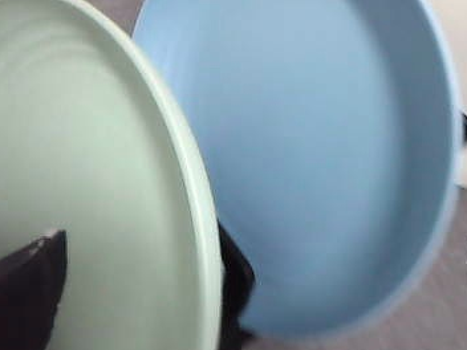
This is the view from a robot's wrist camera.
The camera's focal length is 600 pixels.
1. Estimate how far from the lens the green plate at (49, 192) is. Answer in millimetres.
The green plate at (49, 192) appears at a camera distance of 254 millimetres.
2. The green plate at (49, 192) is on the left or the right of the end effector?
The lateral correction needed for the green plate at (49, 192) is to the left.
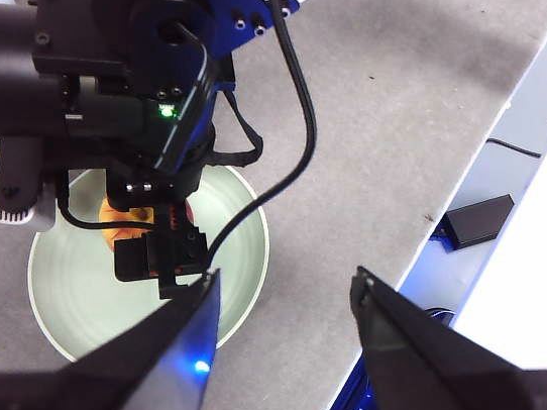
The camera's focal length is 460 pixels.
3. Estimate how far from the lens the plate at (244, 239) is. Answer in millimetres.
The plate appears at a camera distance of 412 millimetres.
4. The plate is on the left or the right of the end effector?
The lateral correction needed for the plate is to the left.
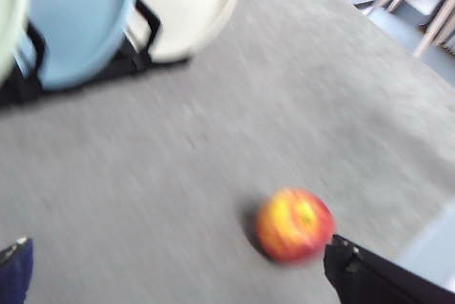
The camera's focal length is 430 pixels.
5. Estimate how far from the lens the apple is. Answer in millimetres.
The apple appears at a camera distance of 421 millimetres.
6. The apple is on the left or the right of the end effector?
The lateral correction needed for the apple is to the right.
